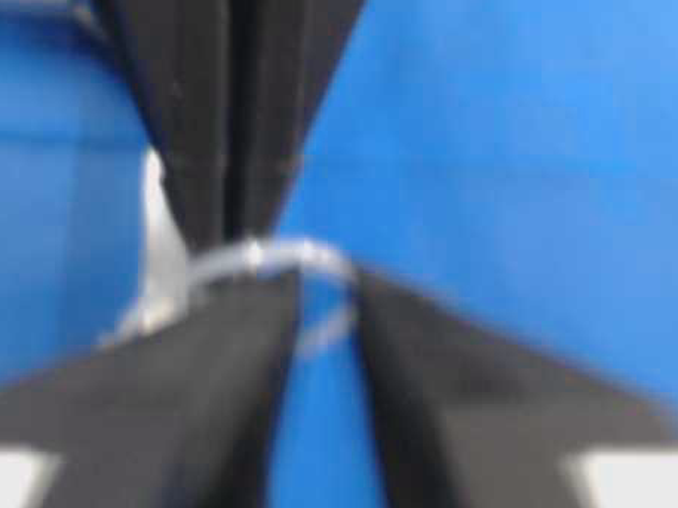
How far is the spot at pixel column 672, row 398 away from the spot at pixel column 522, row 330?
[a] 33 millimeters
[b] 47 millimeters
b
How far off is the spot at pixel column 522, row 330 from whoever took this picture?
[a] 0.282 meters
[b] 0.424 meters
a
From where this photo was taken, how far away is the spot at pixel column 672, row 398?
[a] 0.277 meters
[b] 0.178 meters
a
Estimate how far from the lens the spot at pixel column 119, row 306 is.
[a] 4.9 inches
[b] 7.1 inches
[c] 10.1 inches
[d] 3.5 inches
c
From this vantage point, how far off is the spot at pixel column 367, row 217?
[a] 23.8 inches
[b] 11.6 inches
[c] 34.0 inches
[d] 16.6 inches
b
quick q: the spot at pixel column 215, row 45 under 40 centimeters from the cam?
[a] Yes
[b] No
a
